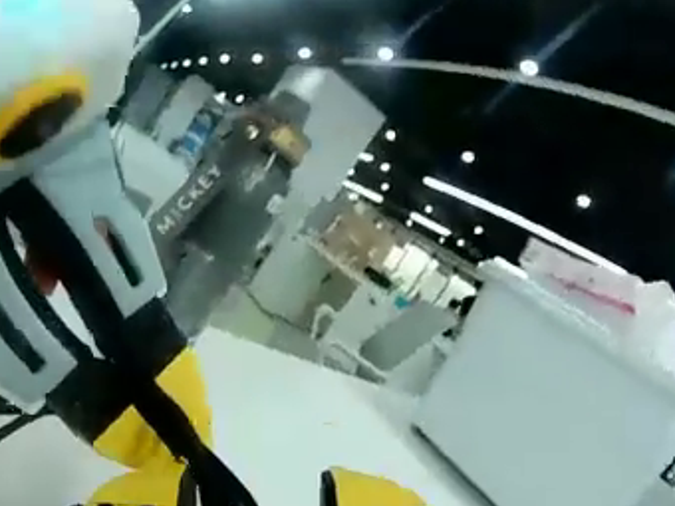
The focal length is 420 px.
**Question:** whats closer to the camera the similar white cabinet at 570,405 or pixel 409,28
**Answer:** the similar white cabinet at 570,405

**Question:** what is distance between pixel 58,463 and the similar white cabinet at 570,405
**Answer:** 54.7 cm

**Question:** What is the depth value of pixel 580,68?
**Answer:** 247.2 cm

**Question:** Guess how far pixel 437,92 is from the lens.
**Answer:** 422.6 cm

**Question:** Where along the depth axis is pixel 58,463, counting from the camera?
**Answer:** 16.5 cm

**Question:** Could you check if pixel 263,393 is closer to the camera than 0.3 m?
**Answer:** no

